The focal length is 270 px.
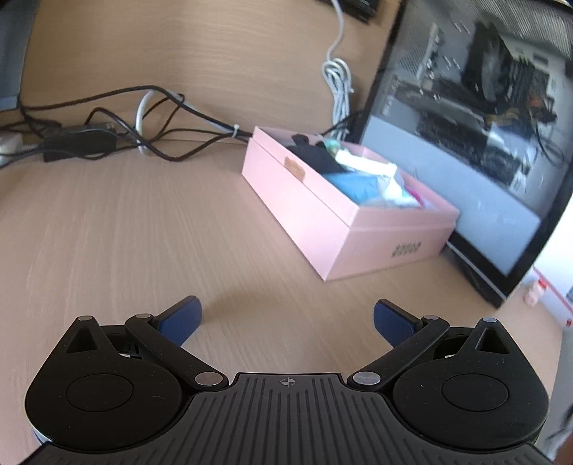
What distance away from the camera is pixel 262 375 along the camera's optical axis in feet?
0.203

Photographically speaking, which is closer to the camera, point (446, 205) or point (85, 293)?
point (85, 293)

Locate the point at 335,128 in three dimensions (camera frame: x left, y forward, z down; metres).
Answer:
(-0.087, 0.461, -0.200)

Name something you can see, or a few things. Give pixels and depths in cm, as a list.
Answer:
- pink box (358,236): 19.6 cm
- desk (143,233): 19.3 cm

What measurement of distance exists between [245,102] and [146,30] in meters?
0.208

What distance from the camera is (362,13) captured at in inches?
13.65

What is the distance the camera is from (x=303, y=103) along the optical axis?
0.437m

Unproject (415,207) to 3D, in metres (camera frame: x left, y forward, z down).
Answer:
(-0.113, 0.219, -0.026)

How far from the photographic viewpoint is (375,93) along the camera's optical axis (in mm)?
387

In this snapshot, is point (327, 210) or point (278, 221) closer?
point (327, 210)

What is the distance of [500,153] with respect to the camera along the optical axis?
232mm

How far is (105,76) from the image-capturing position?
266 mm

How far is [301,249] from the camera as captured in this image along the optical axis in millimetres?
229

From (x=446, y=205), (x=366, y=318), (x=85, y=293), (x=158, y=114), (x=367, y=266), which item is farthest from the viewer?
(x=158, y=114)

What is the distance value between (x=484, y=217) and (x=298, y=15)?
1.350 feet

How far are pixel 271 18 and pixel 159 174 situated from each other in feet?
0.988

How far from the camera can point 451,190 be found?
0.986 ft

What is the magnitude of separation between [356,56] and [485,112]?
11.01 inches
